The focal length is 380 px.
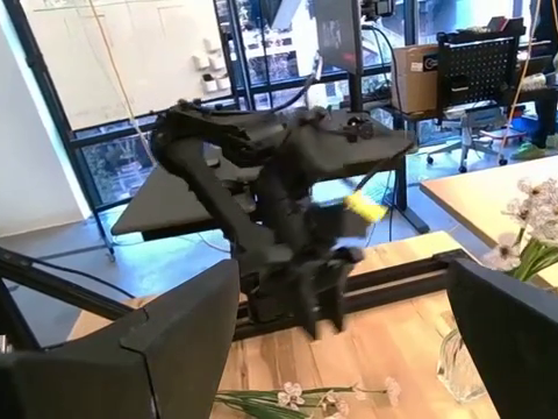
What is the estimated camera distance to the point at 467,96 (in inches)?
82.84

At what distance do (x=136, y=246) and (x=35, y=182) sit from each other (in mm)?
1061

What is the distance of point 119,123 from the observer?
2.90 meters

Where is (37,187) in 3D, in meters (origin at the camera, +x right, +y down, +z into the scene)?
(-1.928, -0.172, 3.190)

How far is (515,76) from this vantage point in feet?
6.79

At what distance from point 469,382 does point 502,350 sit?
1.470 ft

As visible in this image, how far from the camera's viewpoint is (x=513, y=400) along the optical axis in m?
0.07

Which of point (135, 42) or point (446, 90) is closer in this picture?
point (446, 90)

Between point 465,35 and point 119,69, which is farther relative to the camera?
point 119,69

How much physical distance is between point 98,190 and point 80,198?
0.846ft

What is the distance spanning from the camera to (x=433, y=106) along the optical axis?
7.250ft

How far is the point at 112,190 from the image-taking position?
3.20 meters

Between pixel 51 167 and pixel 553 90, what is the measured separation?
12.050ft

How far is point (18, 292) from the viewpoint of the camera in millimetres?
2675

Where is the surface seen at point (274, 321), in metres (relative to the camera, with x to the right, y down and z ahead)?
(-0.005, 0.186, 0.625)

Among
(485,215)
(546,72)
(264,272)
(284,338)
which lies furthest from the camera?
(546,72)

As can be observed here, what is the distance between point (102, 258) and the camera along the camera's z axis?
2766 millimetres
